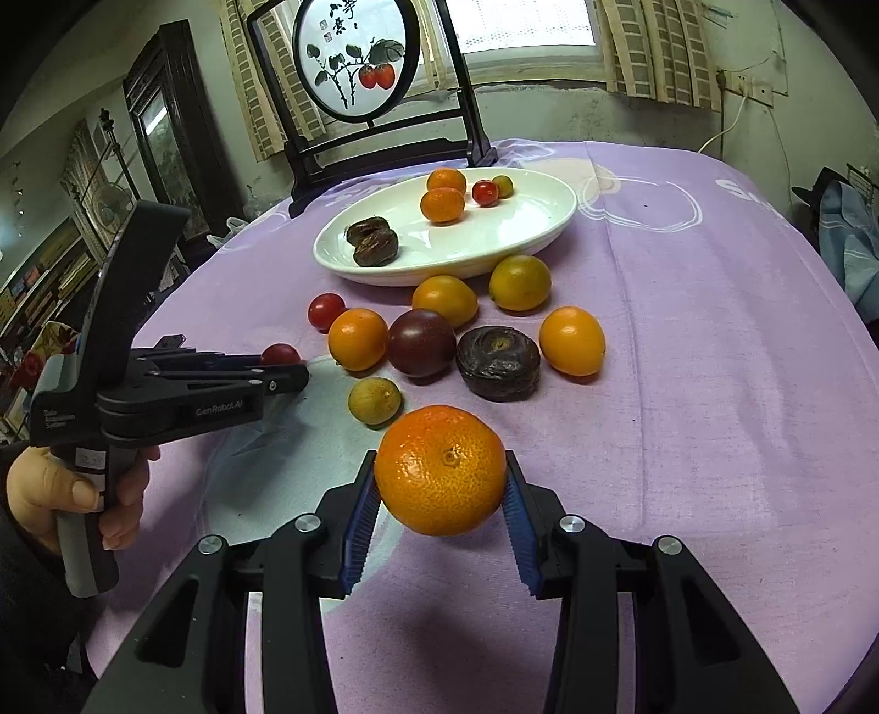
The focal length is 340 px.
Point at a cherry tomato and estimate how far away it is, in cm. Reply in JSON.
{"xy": [483, 189], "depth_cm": 32.0}
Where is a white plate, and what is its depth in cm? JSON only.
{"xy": [526, 221], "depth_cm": 29.3}
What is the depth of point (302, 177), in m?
0.530
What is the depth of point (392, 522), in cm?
14.4
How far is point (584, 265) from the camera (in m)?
0.236
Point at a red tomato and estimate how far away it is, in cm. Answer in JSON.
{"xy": [328, 306], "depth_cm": 24.2}
